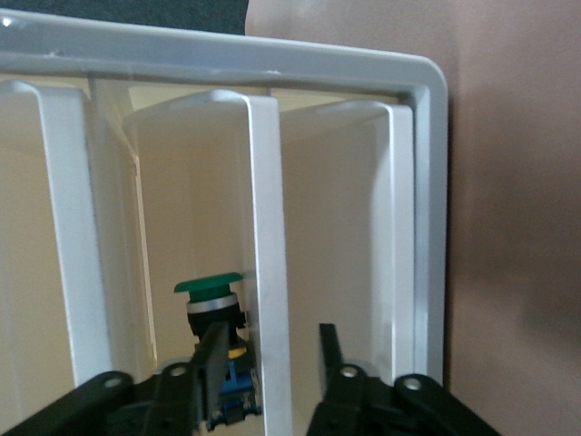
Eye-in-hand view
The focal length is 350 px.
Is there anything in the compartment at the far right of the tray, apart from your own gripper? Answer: No, it's empty
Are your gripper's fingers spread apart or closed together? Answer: They are spread apart.
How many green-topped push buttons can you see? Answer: Just one
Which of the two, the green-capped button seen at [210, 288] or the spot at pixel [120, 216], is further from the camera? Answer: green-capped button seen at [210, 288]
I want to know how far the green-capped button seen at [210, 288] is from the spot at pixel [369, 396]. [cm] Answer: 10.2
